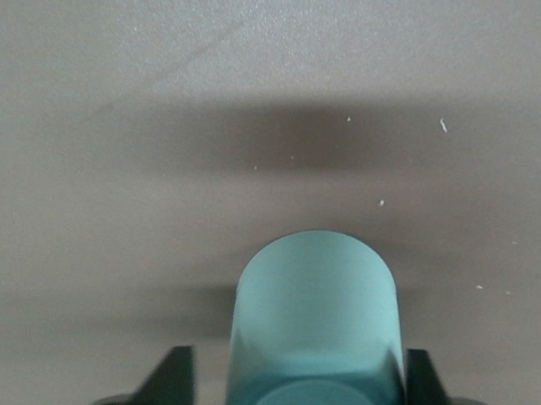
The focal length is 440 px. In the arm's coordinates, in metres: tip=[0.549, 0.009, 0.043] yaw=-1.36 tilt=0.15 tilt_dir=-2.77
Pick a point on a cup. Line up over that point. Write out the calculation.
Cup: pixel (313, 307)
Going straight down, the gripper lands at: (303, 366)
Offset right in the image ~ 0.004 m
Offset up in the image ~ 0.029 m
Image right, in the arm's axes = (cos(yaw), sin(yaw)) = (cos(-1.36), sin(-1.36)) = (0.209, -0.978)
Image up, in the arm's axes = (-sin(yaw), cos(yaw)) = (0.978, 0.209)
Move = offset right * image right + offset up * image up = 0.004 * (0.209, -0.978) + 0.029 * (0.978, 0.209) = (0.029, 0.002) m
Target = tip + move = (0.549, 0.009) + (0.029, 0.002) = (0.578, 0.011) m
Distance to move = sqrt(0.029**2 + 0.002**2) = 0.029 m
Lined up before the move (within 0.02 m)? 0.029 >= 0.02, so no
